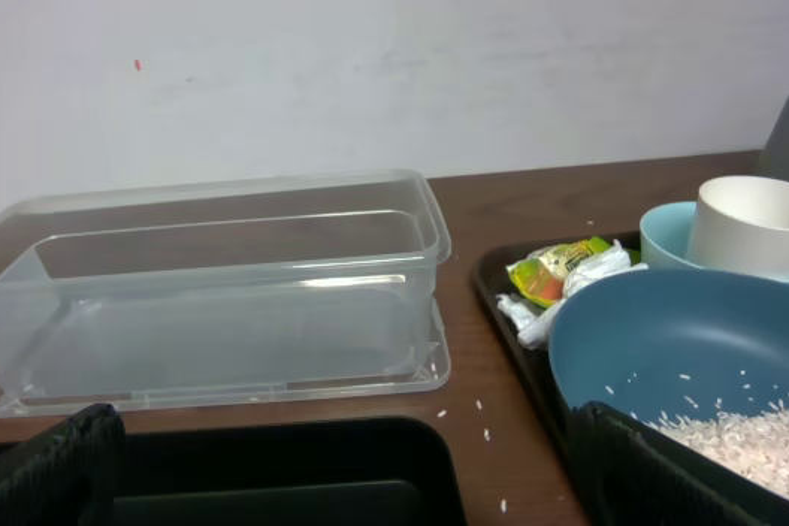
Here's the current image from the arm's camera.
1. Moving forward 0.05 m along where it's aimed, does the hand stay short of the rice @ (764,446)? Answer in JSON.
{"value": true}
2. side-to-side offset of the rice @ (764,446) from fingertips
I need it in metres. Round it. Answer in JSON. Count right as positive.
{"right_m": 0.22}
